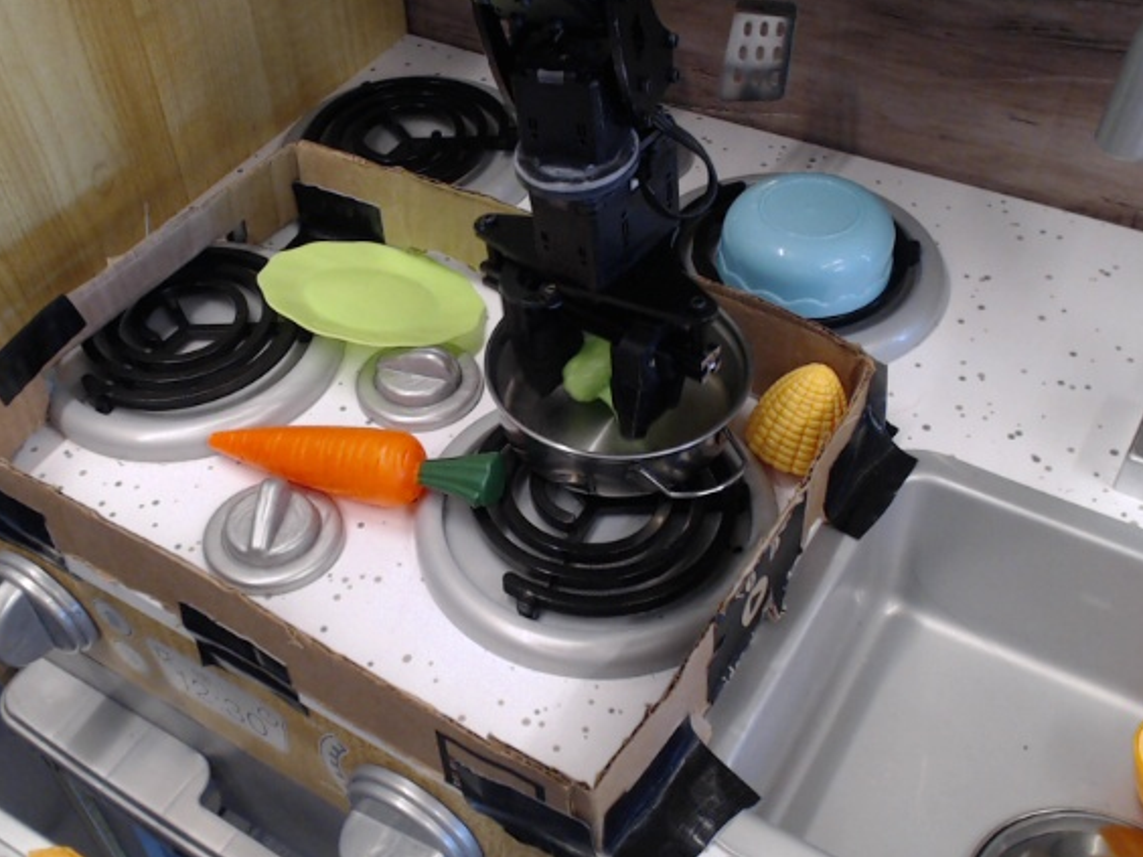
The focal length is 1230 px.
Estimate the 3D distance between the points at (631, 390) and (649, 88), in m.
0.103
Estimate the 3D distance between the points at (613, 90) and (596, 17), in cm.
3.1
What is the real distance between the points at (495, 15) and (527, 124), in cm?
3.4
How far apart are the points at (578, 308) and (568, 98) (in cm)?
9.0
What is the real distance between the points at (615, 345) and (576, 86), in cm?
9.4
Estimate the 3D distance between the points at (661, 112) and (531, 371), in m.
0.111
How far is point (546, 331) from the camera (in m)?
0.459
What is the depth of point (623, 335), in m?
0.426
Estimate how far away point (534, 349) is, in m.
0.457
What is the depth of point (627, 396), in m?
0.430
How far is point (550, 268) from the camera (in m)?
0.419
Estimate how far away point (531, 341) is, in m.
0.454
